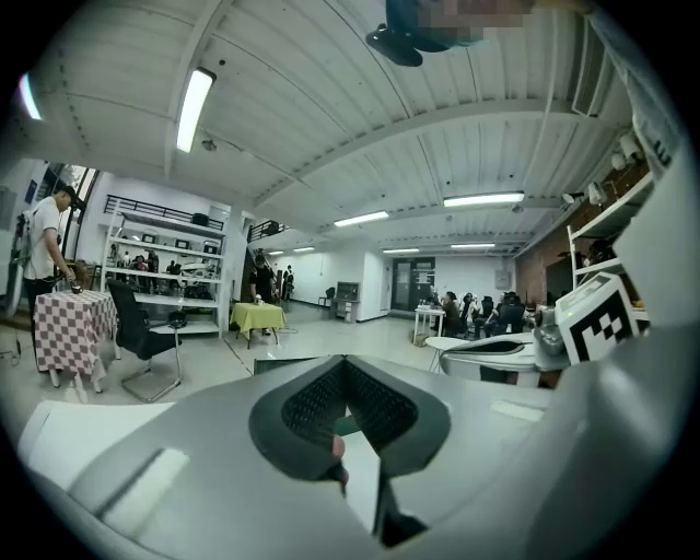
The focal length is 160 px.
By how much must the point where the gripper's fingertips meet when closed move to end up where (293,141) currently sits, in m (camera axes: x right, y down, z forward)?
(-0.678, -1.803, 1.608)

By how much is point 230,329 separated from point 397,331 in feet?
13.46

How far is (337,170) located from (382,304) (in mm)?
4717

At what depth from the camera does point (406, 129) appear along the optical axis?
4.261ft

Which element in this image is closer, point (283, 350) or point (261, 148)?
point (261, 148)

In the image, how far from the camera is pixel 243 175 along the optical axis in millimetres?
2362

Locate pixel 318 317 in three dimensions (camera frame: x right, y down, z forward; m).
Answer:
(-0.895, 1.336, 5.334)

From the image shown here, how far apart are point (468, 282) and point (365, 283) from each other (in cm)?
350.3

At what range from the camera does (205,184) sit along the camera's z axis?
238.8cm

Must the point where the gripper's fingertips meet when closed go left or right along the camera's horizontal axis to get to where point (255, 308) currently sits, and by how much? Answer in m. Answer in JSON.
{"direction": "left", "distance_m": 1.416}

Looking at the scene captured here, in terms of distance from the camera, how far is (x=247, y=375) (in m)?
1.57

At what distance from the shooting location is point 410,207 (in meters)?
3.21

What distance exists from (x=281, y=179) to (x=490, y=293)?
262.60 inches

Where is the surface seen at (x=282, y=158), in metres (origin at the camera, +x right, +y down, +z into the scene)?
(-0.922, -1.749, 2.020)

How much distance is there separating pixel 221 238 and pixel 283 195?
154.0 cm

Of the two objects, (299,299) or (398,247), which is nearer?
(398,247)

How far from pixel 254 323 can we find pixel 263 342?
563mm

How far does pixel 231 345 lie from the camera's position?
7.365 feet

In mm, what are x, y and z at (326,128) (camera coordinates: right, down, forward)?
(-224, -1733, 1526)

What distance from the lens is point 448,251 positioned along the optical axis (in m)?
5.08

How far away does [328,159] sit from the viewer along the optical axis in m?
1.92

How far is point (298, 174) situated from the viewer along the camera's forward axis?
7.578ft

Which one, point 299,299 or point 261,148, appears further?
point 299,299

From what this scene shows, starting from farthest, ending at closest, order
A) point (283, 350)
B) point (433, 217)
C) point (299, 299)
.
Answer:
1. point (299, 299)
2. point (433, 217)
3. point (283, 350)

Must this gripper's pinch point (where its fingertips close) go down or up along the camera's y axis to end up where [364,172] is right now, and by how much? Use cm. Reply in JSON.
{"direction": "up", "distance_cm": 168.5}

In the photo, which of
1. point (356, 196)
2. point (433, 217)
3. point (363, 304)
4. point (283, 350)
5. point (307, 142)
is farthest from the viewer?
point (363, 304)

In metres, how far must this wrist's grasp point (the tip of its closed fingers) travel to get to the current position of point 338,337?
3.67
